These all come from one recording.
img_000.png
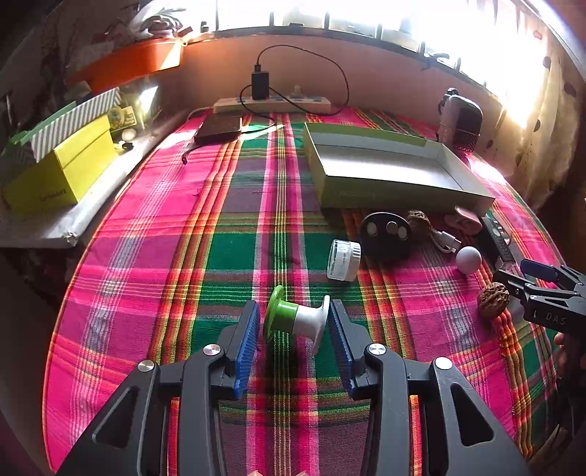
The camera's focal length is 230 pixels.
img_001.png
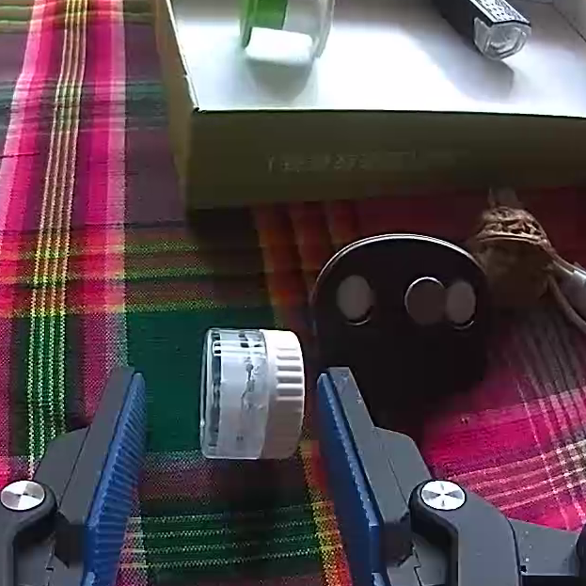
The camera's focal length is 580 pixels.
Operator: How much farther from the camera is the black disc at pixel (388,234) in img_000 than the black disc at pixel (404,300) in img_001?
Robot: 3.6 cm
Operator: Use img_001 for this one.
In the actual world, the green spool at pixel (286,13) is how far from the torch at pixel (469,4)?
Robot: 9.2 cm
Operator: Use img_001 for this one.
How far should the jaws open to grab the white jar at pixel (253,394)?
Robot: 2.0 cm
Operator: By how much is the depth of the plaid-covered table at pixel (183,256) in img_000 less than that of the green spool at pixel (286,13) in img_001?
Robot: 3.4 cm
